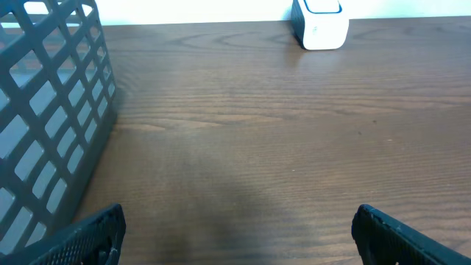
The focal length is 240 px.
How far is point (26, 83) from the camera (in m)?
0.146
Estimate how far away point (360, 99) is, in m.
0.366
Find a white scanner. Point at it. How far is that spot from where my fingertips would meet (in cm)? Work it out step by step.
Where the fingertips would meet: pixel (235, 217), depth ≈ 9.5 cm
White scanner: pixel (319, 18), depth ≈ 42.8 cm
Ahead = object depth − fingertip depth = 42.8 − 9.5 = 33.3 cm
Right of the fingertips ≈ 14.9 cm
Down from the fingertips ≈ -23.9 cm
Distance = √(ahead² + right² + down²) = √(33.3² + 14.9² + (-23.9)²) = 43.6 cm
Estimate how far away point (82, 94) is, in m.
0.214
